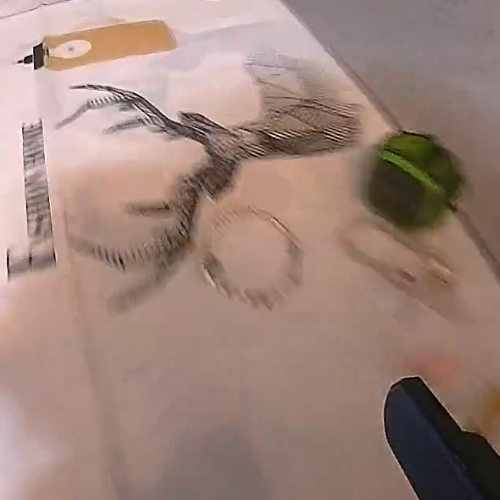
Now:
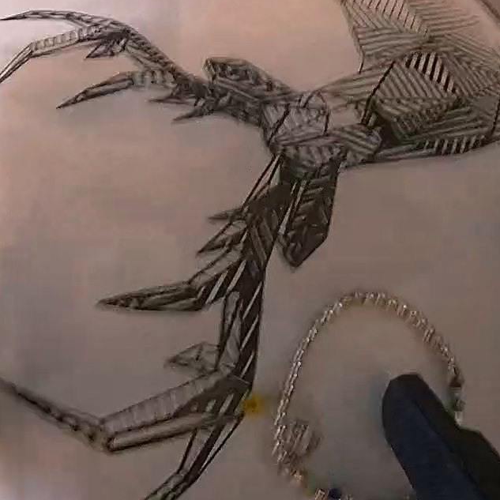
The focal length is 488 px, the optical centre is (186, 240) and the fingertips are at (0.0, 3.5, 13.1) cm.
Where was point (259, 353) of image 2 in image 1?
[195, 232]
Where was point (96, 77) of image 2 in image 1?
[124, 118]
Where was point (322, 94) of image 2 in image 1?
[238, 129]
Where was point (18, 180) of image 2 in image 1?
[84, 163]
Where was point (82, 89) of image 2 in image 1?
[116, 124]
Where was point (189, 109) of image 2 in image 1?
[171, 135]
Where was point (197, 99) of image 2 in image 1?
[174, 131]
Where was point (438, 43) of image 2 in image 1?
[313, 102]
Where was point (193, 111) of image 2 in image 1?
[172, 136]
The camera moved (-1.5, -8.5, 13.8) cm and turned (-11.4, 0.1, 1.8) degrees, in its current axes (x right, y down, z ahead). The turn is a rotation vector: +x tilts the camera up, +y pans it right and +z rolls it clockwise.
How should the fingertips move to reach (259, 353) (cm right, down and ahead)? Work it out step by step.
Match in image 1: (195, 232)
Lens distortion: small
Corrected for the turn = (195, 232) rotated by (11.4, -0.1, -1.8) degrees = (193, 133)
Shift in y = 133 - 353 = -220 px
Pixels from centre = 133 - 240 = -107 px
Depth = (focal length * move down - pixels from centre * move ahead) / shift = (488 * (-8.5) - (-107) * 13.8) / (-220) = (-4148 - (-1476.6)) / (-220) = -2671.4 / (-220) = 12.1 cm
Right of the camera = (x - centre x) * depth / focal length = (259 - 186) * 12.1 / 488 = 1.8 cm
Down from the camera = (y - centre y) * depth / focal length = (353 - 240) * 12.1 / 488 = 2.8 cm
From the fingertips = (right, down, depth) - fingertips = (1.8, 2.8, 12.1) - (0.0, 3.5, 13.1) = (1.8, -0.7, -1.0) cm
Between the fingers? yes
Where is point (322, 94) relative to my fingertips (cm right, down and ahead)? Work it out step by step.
Match in image 1: (238, 129)
Lens distortion: large, but it mostly cancels out here
Corrected for the turn = (238, 129) rotated by (11.4, -0.1, -1.8) degrees = (235, 19)
Shift in x = 235 - 322 = -87 px
Pixels from centre = 235 - 186 = 49 px
Depth = (focal length * move right - pixels from centre * move ahead) / shift = (488 * (-1.5) - 49 * 13.8) / (-87) = (-732 - 676.2) / (-87) = -1408.2 / (-87) = 16.2 cm
Right of the camera: about 4.8 cm
Down from the camera: about -5.2 cm
From the fingertips = (right, down, depth) - fingertips = (4.8, -5.2, 16.2) - (0.0, 3.5, 13.1) = (4.8, -8.7, 3.1) cm
Between the fingers? no
